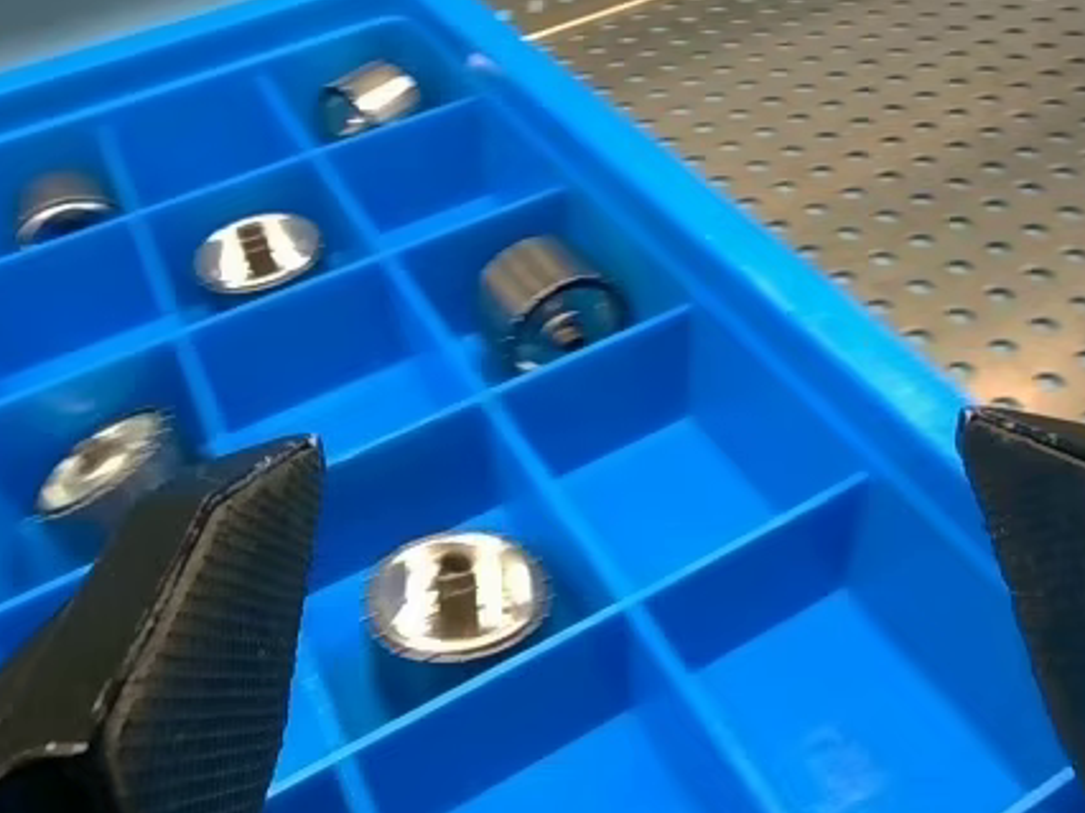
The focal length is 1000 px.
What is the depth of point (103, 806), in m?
0.062
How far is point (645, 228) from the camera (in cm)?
23.3
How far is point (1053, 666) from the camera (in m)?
0.087
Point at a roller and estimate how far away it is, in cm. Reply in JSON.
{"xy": [457, 595], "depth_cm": 18.5}
